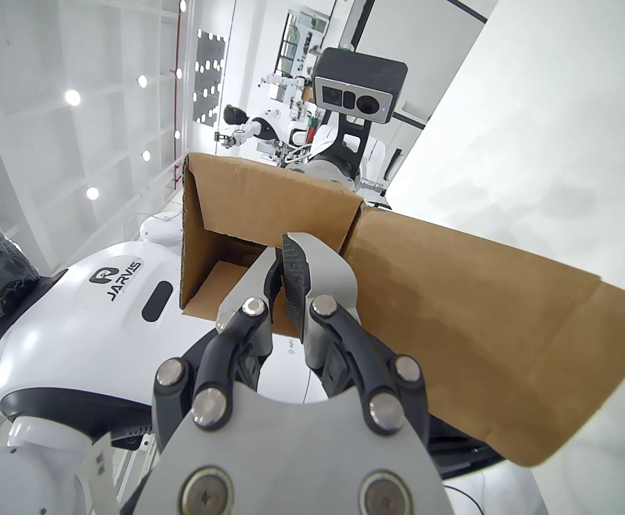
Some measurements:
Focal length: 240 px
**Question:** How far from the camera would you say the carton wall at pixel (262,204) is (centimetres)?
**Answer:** 14.6 cm.

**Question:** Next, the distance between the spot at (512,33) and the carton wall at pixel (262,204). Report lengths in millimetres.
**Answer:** Around 628 mm.

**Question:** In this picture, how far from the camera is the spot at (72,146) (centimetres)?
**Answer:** About 347.5 cm from the camera.

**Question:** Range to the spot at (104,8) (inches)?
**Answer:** Its depth is about 128.9 in.

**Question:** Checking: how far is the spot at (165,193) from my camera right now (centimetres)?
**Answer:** I'd say 589.1 cm.

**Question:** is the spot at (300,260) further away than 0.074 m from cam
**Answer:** Yes

